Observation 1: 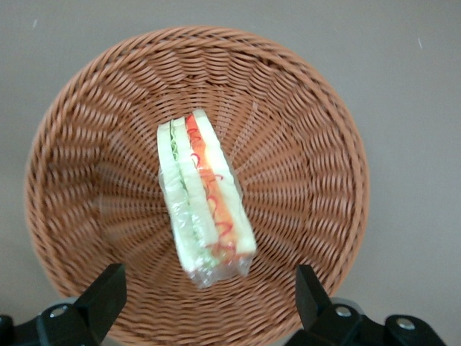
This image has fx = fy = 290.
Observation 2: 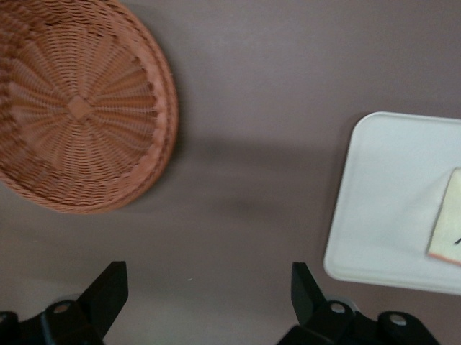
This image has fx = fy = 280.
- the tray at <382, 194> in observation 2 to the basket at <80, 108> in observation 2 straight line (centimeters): 46
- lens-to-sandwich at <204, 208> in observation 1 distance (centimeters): 19
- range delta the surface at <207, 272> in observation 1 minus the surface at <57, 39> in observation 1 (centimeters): -10
